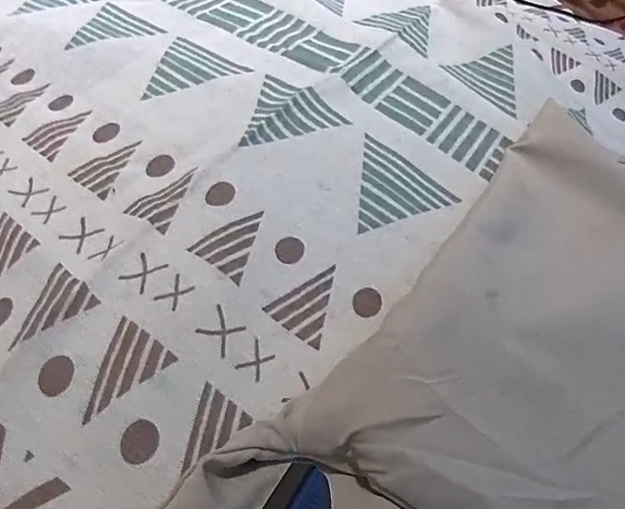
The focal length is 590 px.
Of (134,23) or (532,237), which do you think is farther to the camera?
(134,23)

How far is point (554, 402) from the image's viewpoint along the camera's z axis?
9.67 inches

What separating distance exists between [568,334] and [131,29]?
1.154 feet

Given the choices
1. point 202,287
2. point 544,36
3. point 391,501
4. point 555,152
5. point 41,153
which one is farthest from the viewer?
point 544,36

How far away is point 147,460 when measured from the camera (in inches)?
8.00

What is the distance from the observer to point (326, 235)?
11.74 inches

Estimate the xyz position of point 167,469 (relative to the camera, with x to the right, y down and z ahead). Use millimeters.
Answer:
(-57, 76, 203)

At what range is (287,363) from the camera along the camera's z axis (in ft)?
0.816

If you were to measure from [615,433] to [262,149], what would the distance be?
0.780 feet

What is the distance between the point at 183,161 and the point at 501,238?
0.580 ft

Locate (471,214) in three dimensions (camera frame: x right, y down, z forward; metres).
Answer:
(0.086, -0.023, 0.310)

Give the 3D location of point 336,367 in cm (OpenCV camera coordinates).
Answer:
(0.9, 4.5, 23.5)

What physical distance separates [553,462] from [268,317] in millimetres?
141

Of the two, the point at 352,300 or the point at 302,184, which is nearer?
the point at 352,300

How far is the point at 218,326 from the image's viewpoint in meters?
0.246

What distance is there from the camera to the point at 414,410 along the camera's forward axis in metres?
0.218

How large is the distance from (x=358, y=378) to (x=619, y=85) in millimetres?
415

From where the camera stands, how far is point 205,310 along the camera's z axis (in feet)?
0.817

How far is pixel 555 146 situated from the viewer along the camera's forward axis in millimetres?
357

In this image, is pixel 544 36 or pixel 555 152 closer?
pixel 555 152

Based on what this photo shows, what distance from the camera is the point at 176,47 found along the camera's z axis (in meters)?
0.379

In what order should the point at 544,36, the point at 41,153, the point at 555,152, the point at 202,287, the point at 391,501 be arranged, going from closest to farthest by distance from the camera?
the point at 391,501
the point at 202,287
the point at 41,153
the point at 555,152
the point at 544,36

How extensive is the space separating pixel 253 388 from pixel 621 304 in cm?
20.7
